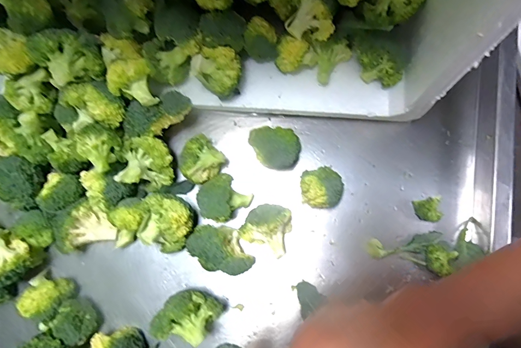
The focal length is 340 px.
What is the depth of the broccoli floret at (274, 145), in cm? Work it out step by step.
Edges: (249, 143), (301, 143)
Actual size ~ 6.2 cm
Size in pixels = 301 - 249 = 52 px
Depth = focal length * actual size / size in pixels = 340 * 6.2 / 52 = 40.5 cm
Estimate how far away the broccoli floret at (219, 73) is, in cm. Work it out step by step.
Edges: (220, 46), (221, 99)
Actual size ~ 6.1 cm
Size in pixels = sqrt((221 - 220)**2 + (99 - 46)**2) = 53 px
Depth = focal length * actual size / size in pixels = 340 * 6.1 / 53 = 39.1 cm
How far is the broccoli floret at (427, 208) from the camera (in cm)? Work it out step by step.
Edges: (414, 212), (442, 212)
Actual size ~ 3.3 cm
Size in pixels = 442 - 414 = 28 px
Depth = focal length * actual size / size in pixels = 340 * 3.3 / 28 = 40.1 cm
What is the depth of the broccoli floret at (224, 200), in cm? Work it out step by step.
Edges: (214, 221), (252, 194)
Actual size ~ 5.3 cm
Size in pixels = sqrt((252 - 214)**2 + (221 - 194)**2) = 47 px
Depth = focal length * actual size / size in pixels = 340 * 5.3 / 47 = 38.3 cm
